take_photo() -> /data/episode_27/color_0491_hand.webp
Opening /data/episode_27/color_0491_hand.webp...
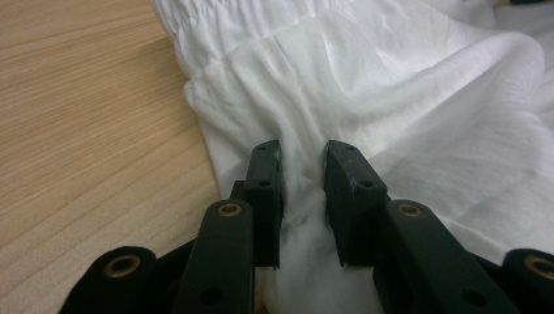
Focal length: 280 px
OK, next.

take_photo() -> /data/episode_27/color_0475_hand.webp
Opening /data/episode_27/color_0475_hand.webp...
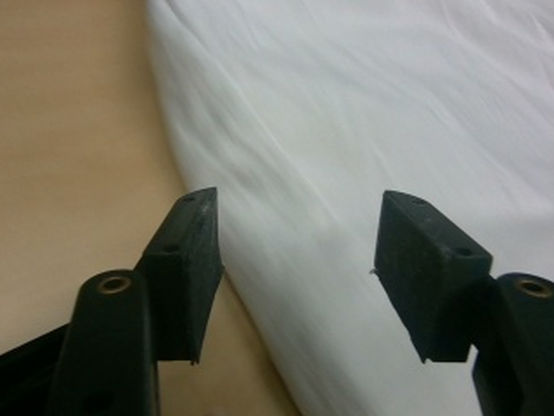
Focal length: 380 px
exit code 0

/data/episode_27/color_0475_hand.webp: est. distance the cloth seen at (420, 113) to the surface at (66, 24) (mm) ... 249
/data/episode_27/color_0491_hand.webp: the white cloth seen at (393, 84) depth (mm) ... 127
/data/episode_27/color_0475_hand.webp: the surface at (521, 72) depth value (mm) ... 337
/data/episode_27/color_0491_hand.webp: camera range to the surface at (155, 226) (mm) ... 100
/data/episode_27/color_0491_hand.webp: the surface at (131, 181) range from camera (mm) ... 108
